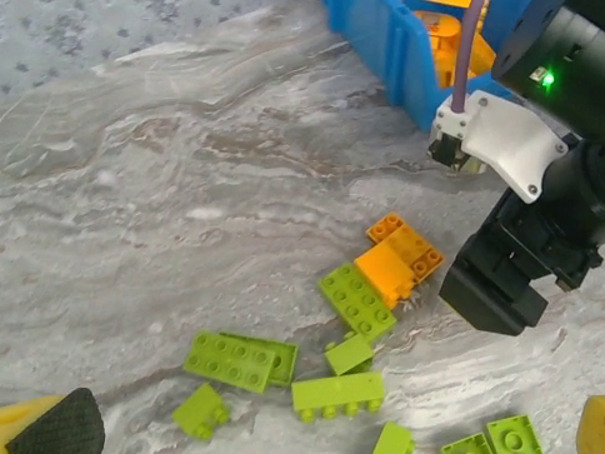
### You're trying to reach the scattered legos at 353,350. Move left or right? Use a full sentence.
To bring the tool in line with the scattered legos at 353,350, nudge it right.

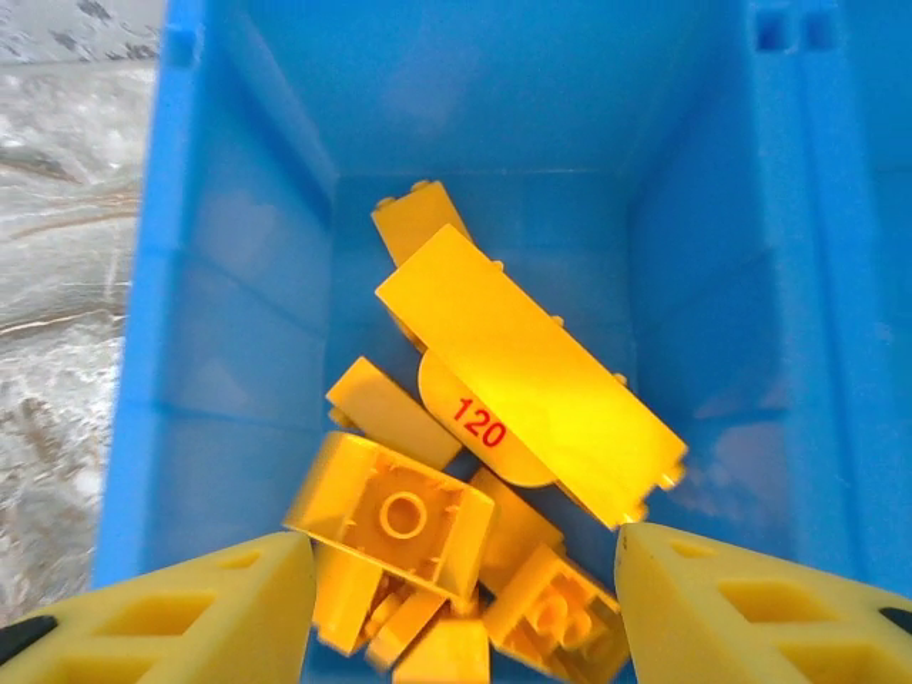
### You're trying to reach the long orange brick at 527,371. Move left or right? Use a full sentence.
To bring the tool in line with the long orange brick at 527,371, nudge it right.

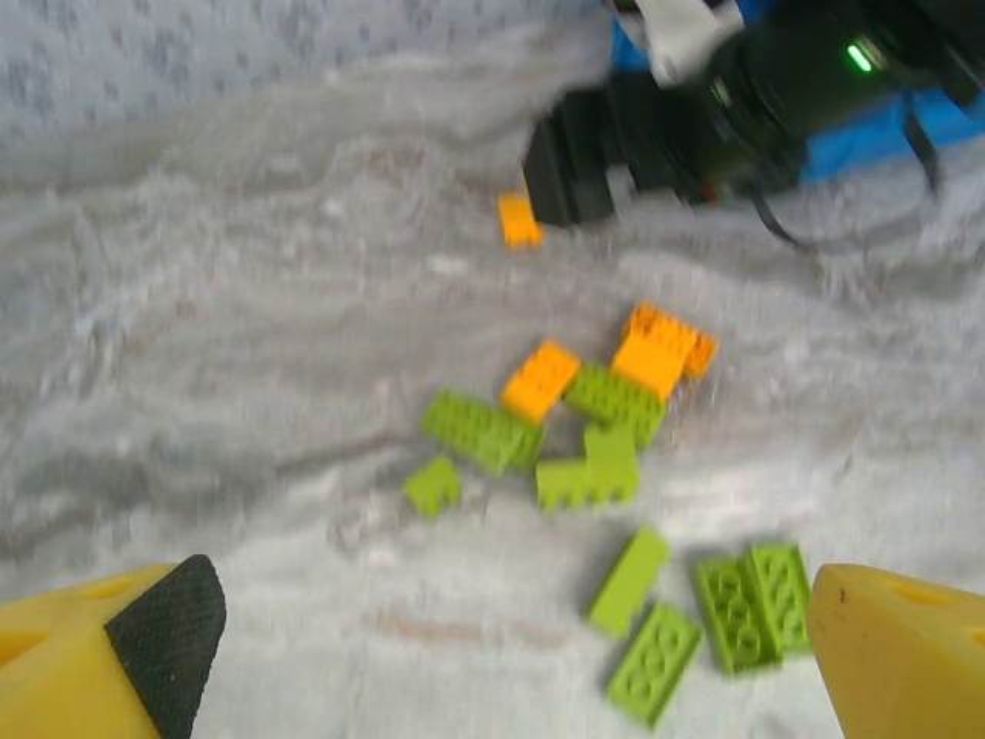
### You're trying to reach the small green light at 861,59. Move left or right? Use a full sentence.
To bring the tool in line with the small green light at 861,59, nudge it right.

